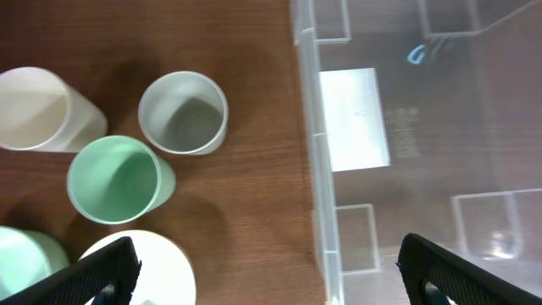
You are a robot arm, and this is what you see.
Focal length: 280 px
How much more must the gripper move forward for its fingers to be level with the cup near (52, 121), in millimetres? 214 millimetres.
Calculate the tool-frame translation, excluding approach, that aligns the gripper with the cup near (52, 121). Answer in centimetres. Left 24 centimetres; down 3 centimetres.
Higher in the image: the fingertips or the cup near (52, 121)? The cup near (52, 121).
